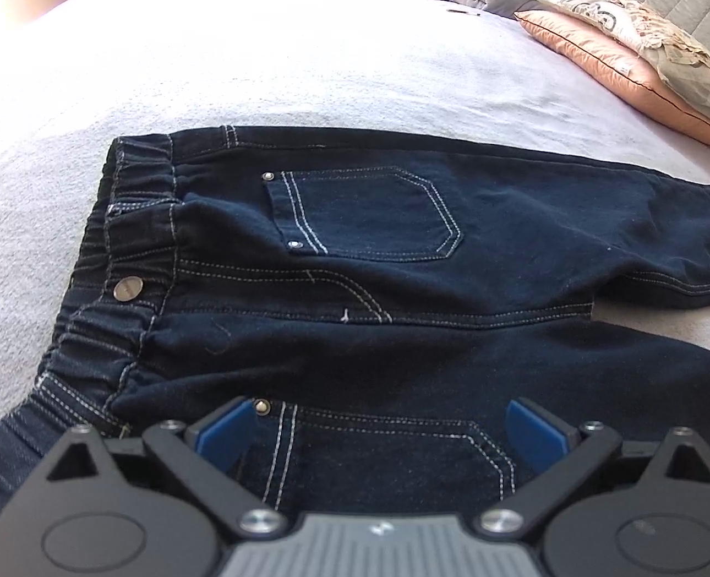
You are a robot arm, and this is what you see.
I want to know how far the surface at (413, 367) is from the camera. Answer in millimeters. That's 198 mm.
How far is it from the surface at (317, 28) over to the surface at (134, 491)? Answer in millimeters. Straight line: 782 mm.
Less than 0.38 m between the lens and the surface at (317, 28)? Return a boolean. False
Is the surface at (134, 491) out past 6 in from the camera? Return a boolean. False
